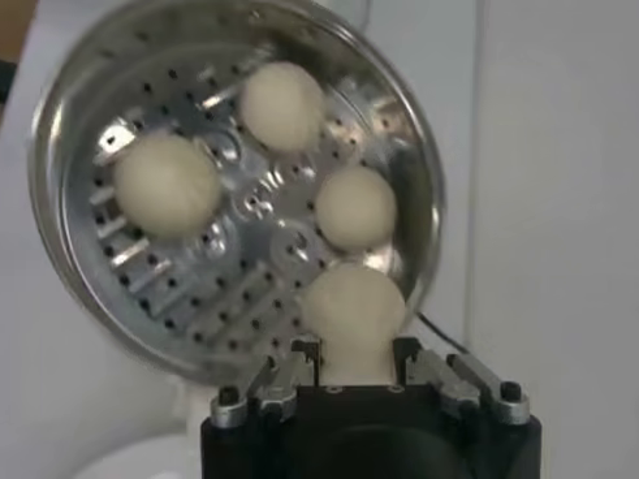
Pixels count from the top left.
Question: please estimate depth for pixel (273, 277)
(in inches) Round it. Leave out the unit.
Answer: 14

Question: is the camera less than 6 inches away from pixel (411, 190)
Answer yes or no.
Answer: No.

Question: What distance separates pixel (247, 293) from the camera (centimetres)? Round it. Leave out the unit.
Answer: 36

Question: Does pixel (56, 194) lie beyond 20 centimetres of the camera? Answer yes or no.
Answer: Yes.

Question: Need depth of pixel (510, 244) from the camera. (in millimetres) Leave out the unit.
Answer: 649

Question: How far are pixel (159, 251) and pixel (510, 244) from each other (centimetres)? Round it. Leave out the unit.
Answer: 52

